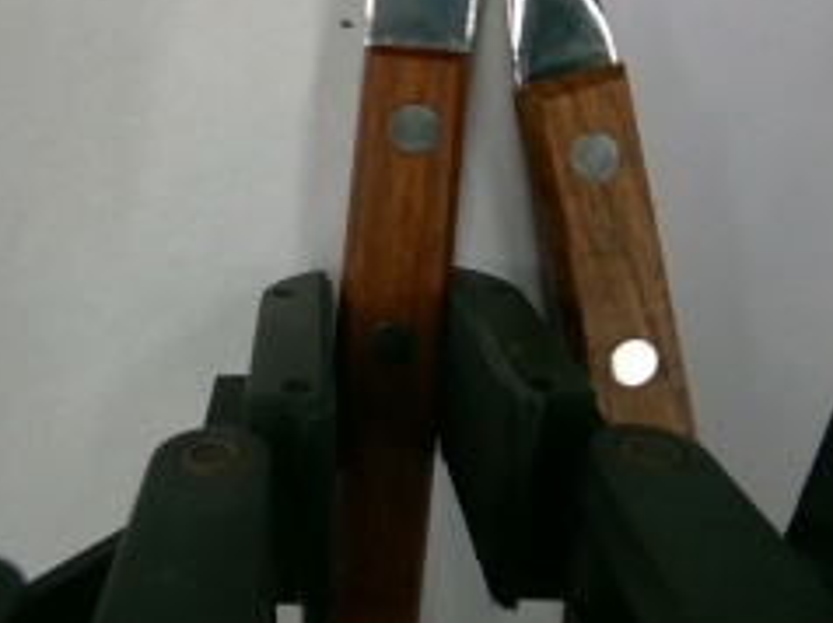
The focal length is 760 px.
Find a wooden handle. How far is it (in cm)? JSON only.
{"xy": [575, 117], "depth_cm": 9.9}
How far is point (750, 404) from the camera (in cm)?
11.1
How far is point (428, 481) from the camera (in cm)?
9.2
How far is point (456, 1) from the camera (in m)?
0.087
